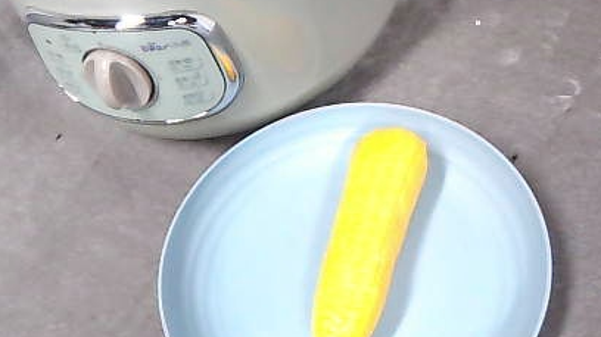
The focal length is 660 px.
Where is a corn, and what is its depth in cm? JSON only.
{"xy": [385, 178], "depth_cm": 33.9}
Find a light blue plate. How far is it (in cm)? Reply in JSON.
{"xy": [248, 237], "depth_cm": 38.3}
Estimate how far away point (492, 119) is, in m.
0.39
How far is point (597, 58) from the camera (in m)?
0.39
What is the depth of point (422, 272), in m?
0.35
